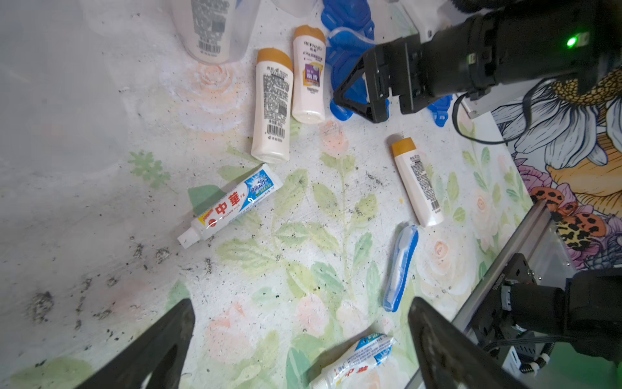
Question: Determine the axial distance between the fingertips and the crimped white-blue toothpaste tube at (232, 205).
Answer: Approx. 0.102 m.

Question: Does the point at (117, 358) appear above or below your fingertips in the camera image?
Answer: Below.

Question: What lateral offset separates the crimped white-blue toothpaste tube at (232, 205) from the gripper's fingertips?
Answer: 0.063 m to the left.

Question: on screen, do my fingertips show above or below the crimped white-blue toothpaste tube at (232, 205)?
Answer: Below.

